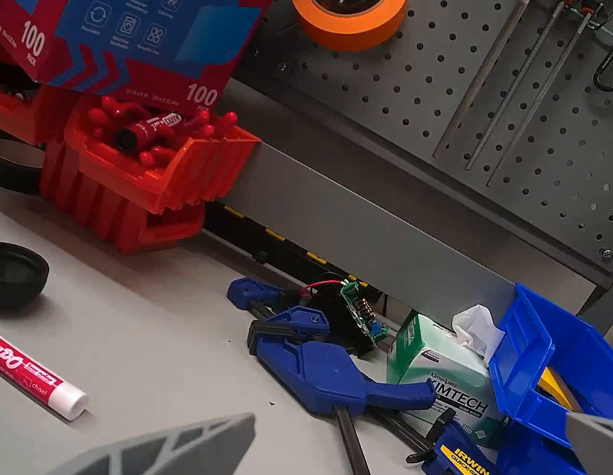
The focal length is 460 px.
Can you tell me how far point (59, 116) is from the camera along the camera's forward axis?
430mm

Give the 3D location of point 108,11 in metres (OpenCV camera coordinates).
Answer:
(-0.146, -0.164, 0.348)

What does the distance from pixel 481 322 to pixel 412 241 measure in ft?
0.377

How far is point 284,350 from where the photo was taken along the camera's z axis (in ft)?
1.363

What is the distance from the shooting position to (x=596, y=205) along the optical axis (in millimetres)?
460

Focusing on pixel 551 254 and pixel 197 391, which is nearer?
pixel 197 391

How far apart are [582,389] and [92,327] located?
44.4 cm

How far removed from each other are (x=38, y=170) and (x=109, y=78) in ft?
0.686

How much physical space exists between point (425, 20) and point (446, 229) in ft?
0.772

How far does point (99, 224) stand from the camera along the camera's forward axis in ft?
1.651

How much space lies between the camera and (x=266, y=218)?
53.6 centimetres

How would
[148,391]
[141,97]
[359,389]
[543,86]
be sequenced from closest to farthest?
[148,391] → [359,389] → [141,97] → [543,86]

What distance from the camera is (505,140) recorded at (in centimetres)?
47.7

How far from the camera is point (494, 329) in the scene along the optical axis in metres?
0.430

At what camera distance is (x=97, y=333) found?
1.198 ft

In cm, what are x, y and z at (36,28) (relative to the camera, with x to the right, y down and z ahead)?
(-19.8, -15.2, 34.2)

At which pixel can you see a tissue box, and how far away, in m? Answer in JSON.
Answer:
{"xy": [442, 382], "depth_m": 0.423}

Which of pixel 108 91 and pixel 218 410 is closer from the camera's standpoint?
pixel 218 410
